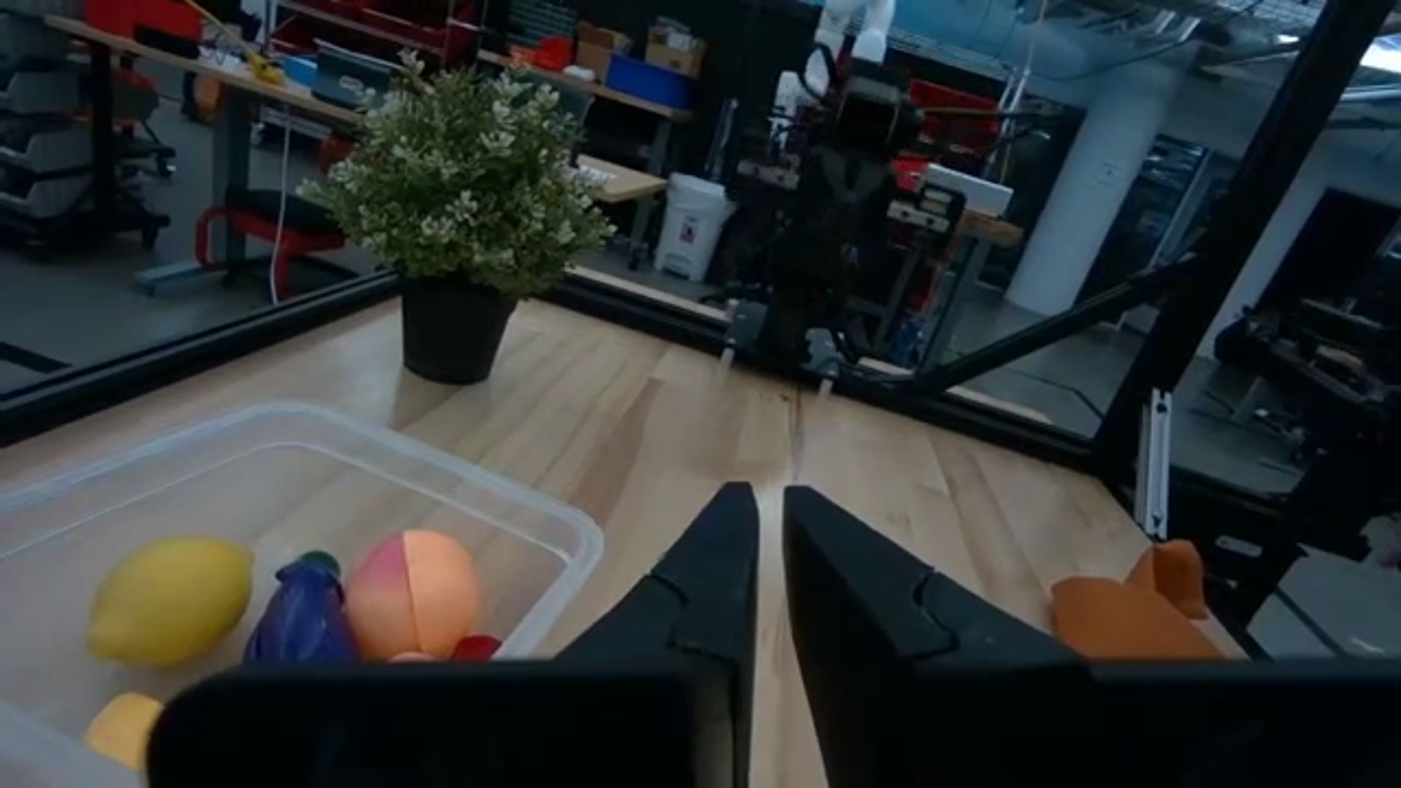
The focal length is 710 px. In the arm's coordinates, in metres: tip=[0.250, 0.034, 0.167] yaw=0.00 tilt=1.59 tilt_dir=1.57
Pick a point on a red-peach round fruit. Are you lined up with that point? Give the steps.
Red-peach round fruit: pixel (412, 592)
Going straight down, the gripper lands: below the picture
Offset right in the picture ≈ -0.085 m
Offset up in the picture ≈ 0.131 m
Picture right, in the arm's axes = (cos(yaw), sin(yaw)) = (cos(0.00), sin(0.00)) = (1.000, 0.000)
Picture up, in the arm's axes = (-sin(yaw), cos(yaw)) = (0.000, 1.000)
Move = offset right * picture right + offset up * picture up = -0.085 * (1.000, 0.000) + 0.131 * (0.000, 1.000) = (-0.085, 0.131) m
New position = tip + move = (0.250, 0.034) + (-0.085, 0.131) = (0.165, 0.165) m
Length of the move = sqrt((-0.085)^2 + 0.131^2) = 0.156 m
Lined up (within 0.02 m)? 0.156 >= 0.02, so no
